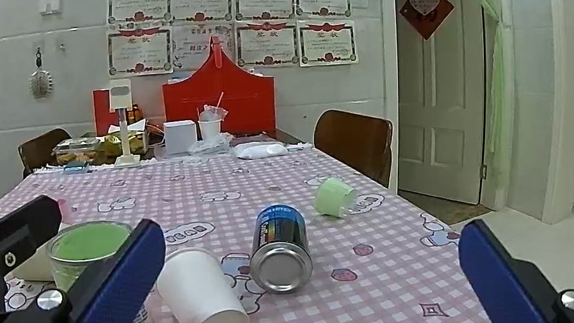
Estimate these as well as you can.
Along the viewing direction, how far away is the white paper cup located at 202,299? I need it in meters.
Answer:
0.270 m.
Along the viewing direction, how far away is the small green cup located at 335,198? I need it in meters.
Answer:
0.549 m.
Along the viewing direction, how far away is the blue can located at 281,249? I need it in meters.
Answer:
0.356 m.
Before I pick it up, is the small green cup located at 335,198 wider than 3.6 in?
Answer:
No.
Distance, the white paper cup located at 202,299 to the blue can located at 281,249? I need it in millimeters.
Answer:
106 mm.
